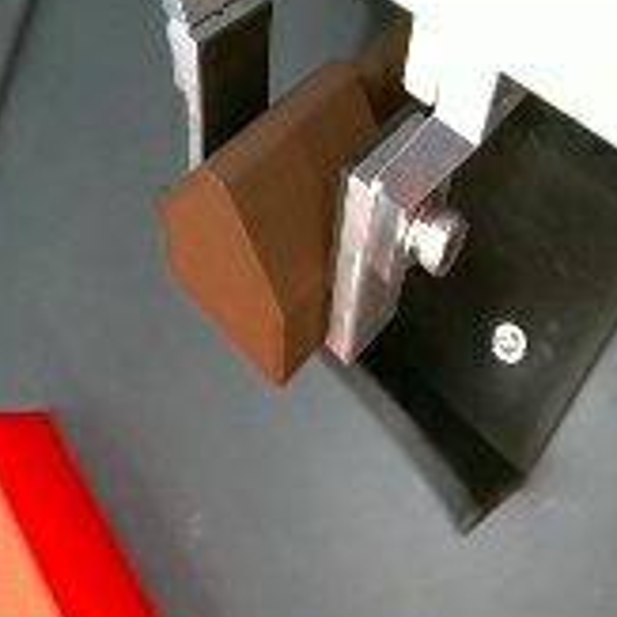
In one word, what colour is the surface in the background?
Grey
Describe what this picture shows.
A brown, angular block sits between metal gripper fingers above a grey surface, with a black bracket to the right and part of a red object at the lower left.
What's the distance to point x=206, y=327 from the camera position?
0.273 m
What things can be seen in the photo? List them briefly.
Brown block, metal gripper fingers, black bracket, red object
So how far away from us is the fixture at pixel x=531, y=331 in this picture?
0.202 m
Please tell me the depth of point x=357, y=51 as seen from the camera.
0.247 m
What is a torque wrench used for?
It is used to tighten a bolt or nut to a specific torque.
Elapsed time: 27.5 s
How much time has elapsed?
27.5 seconds have elapsed.
